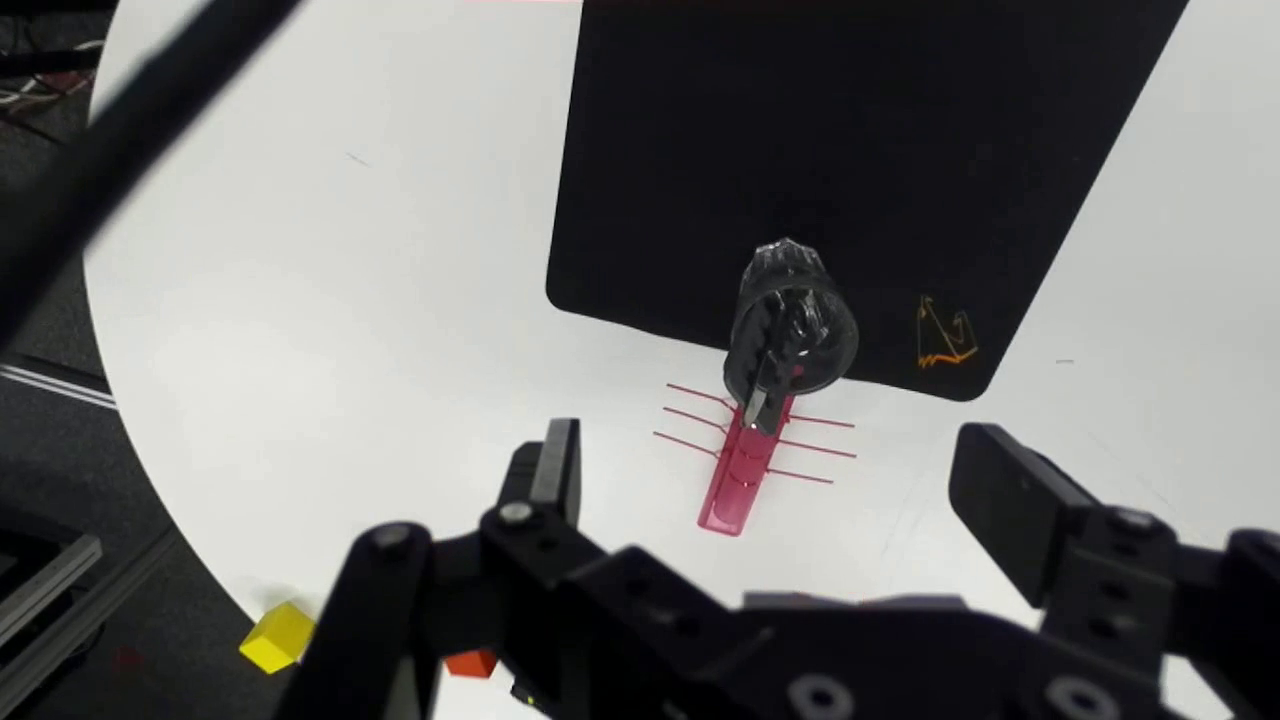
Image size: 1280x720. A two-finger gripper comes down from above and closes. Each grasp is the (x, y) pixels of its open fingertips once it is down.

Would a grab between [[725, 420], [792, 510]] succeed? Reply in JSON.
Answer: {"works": false, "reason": "misses"}

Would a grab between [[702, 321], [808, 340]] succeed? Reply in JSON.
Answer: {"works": false, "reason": "misses"}

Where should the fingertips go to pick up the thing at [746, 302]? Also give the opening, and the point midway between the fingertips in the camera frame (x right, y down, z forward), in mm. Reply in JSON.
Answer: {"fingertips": [[708, 343], [784, 441]], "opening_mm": 82, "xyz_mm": [71, 21, 413]}

